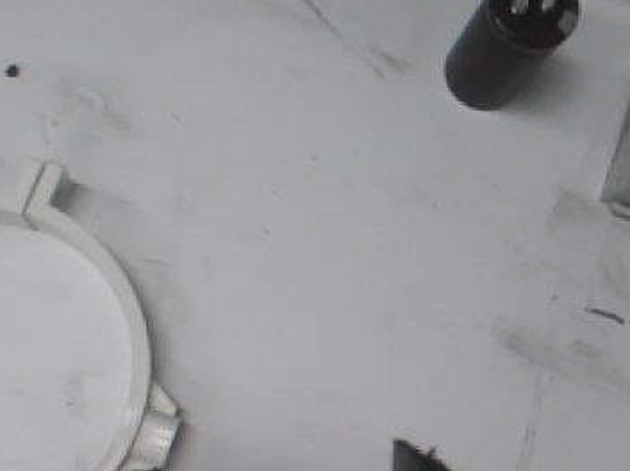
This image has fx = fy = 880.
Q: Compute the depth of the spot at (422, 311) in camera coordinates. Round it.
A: 32cm
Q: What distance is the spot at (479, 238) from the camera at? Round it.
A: 33cm
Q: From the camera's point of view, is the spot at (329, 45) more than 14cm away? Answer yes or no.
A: yes
